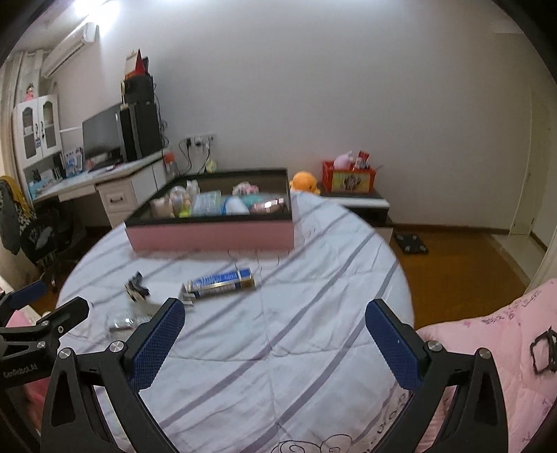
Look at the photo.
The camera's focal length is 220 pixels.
Is the spot at pixel x=127, y=304 more distant from the camera than 41 centimeters? Return a boolean.
False
Could you check which is nearer to the camera, the spot at pixel x=201, y=274 or the spot at pixel x=98, y=235?
The spot at pixel x=201, y=274.
please estimate depth for the spot at pixel x=261, y=282
25.4 centimeters.
